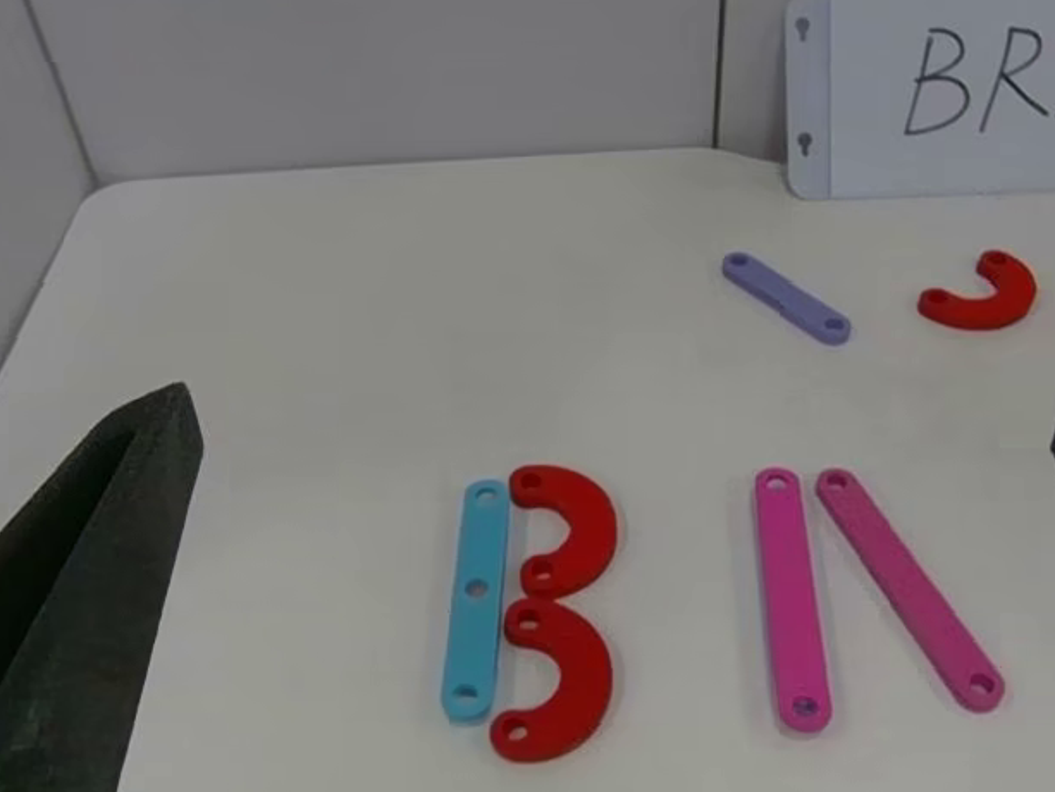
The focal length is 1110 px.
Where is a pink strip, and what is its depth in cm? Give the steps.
Location: (923, 610)
Opposite edges: (825, 470), (993, 709)
Apparent size = √((993 - 825)² + (709 - 470)²) = 292 px
True size ≈ 12.5 cm
Depth = focal length · true size / apparent size = 1110 · 12.5 / 292 = 47.5 cm
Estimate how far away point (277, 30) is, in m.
0.644
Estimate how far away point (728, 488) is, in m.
0.497
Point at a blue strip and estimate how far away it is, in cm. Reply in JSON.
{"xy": [486, 510], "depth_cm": 48.0}
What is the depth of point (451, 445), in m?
0.527
